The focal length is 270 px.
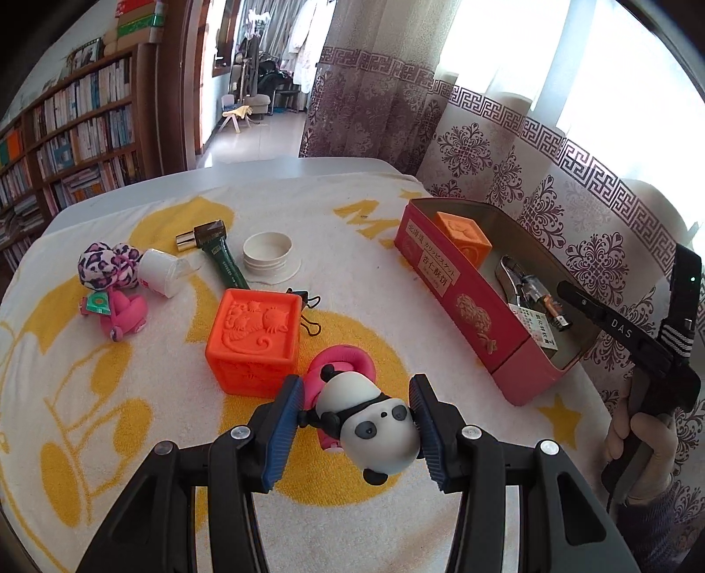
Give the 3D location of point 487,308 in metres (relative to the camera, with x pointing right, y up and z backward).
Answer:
(0.111, 0.001, -0.212)

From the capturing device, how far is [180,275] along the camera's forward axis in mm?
202

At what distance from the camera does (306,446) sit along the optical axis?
0.158 metres

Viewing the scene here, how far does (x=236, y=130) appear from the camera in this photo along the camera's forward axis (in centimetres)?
250.5

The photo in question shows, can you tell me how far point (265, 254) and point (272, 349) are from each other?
0.141 meters

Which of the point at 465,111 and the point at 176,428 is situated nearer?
the point at 176,428

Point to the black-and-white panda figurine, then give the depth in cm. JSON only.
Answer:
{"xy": [370, 423], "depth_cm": 9.1}

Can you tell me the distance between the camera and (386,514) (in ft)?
0.443

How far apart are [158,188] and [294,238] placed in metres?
0.320

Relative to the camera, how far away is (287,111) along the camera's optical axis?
3.396 m

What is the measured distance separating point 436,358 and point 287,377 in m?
0.148

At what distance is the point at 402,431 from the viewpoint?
0.295 ft

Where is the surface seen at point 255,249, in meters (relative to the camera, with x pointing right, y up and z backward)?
(-0.101, 0.061, -0.252)

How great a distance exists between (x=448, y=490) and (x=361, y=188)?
0.431 m

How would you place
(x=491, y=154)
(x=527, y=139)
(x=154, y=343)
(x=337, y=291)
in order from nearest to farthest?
(x=154, y=343), (x=337, y=291), (x=527, y=139), (x=491, y=154)

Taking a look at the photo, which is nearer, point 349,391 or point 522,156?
point 349,391

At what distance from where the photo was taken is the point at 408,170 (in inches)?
25.34

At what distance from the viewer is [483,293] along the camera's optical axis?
213mm
